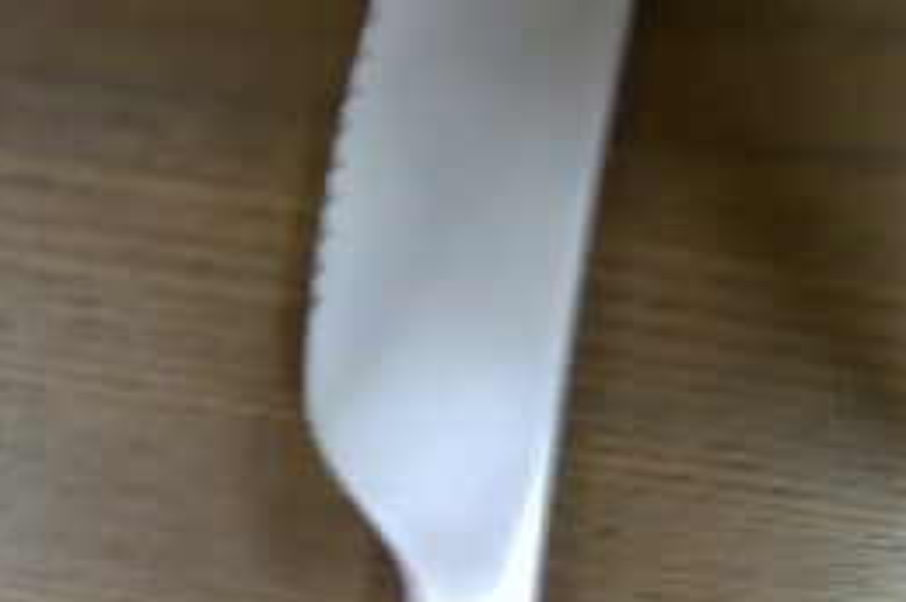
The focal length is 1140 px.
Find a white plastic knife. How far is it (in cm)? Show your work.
Location: (477, 117)
Opposite edges: (308, 349), (564, 384)
Size in pixels = √((564 − 308)² + (384 − 349)²) = 258 px
Real size ≈ 2.3 cm
Depth = focal length × real size / size in pixels = 1140 × 2.3 / 258 = 10.2 cm
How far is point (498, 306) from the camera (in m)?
0.100
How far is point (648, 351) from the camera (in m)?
0.103
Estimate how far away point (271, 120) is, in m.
0.093
